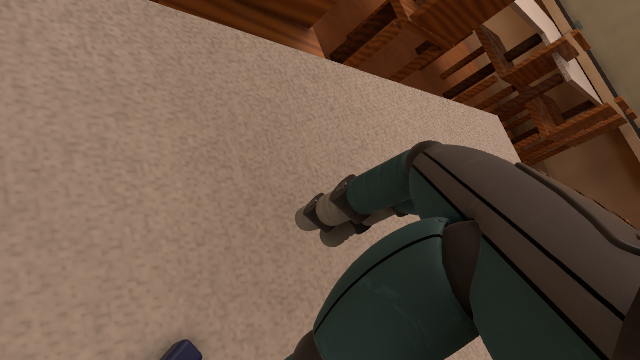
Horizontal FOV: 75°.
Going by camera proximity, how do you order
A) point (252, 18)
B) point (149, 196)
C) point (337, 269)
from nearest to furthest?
point (149, 196), point (337, 269), point (252, 18)

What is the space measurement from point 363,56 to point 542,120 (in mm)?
1590

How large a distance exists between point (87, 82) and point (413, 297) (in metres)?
0.233

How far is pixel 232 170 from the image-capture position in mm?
283

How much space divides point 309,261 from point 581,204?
238 millimetres

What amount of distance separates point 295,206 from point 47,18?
191mm

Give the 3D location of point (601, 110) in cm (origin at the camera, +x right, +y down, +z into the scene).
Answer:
(171.3, -42.3, 253.9)

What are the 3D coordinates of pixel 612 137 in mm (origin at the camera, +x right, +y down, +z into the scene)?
(2528, -367, 3606)

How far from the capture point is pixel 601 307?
0.052m

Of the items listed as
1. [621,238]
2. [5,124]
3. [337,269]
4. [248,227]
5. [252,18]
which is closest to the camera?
[621,238]

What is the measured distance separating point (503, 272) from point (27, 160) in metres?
0.213

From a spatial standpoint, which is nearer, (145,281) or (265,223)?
(145,281)

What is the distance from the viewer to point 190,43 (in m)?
0.310

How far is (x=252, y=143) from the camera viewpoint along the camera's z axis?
30.9 centimetres

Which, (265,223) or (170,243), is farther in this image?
(265,223)

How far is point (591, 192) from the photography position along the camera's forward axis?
146.00 inches

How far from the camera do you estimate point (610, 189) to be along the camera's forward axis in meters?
3.616

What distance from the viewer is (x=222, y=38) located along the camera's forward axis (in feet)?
1.112

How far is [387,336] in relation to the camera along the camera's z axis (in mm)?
77

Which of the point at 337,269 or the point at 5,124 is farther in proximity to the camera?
the point at 337,269

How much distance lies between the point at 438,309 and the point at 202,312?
0.179 meters

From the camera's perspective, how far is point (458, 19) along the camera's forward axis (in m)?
1.806

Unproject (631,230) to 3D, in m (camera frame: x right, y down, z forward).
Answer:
(0.048, 0.008, 0.064)
